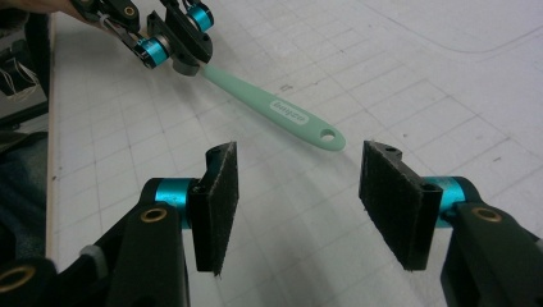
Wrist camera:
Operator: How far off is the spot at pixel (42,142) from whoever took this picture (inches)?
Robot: Around 12.7 in.
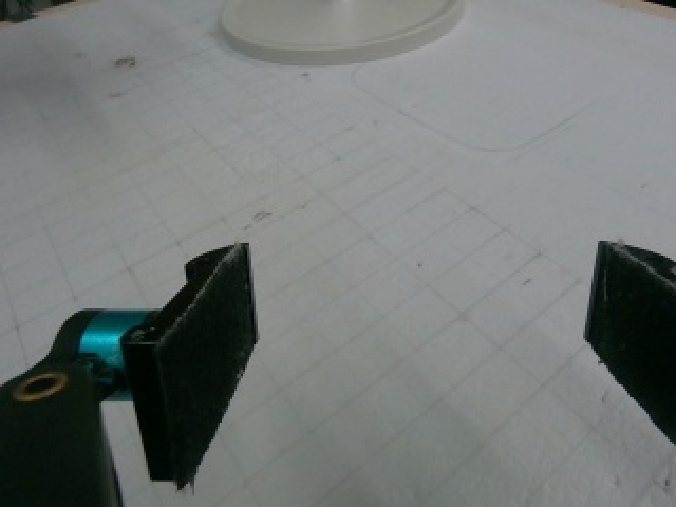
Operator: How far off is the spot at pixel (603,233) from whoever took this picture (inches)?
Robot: Around 7.5 in.
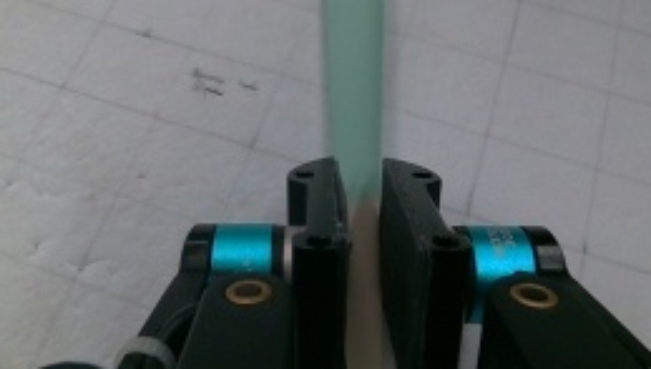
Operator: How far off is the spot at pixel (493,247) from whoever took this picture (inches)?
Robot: Around 3.0 in.
